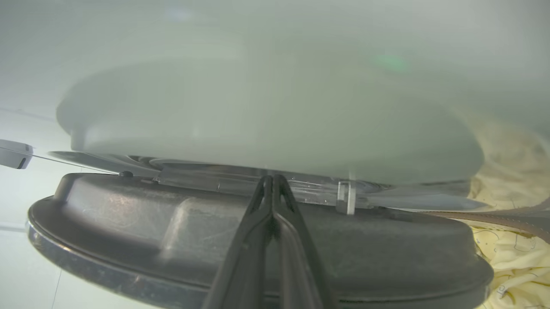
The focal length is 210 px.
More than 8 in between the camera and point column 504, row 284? Yes.
